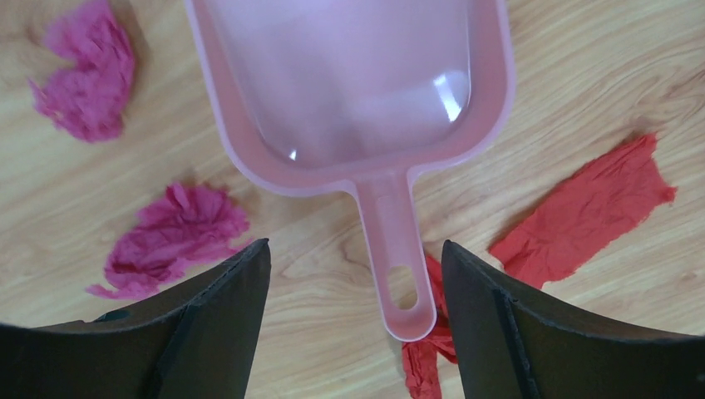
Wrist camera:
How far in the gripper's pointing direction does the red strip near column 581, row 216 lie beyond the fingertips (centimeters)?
4.1 centimeters.
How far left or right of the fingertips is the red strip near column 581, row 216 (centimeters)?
Right 12.7 centimeters.
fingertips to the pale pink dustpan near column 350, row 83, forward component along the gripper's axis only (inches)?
3.3 inches.
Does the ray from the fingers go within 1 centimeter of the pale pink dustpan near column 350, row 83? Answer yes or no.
No.
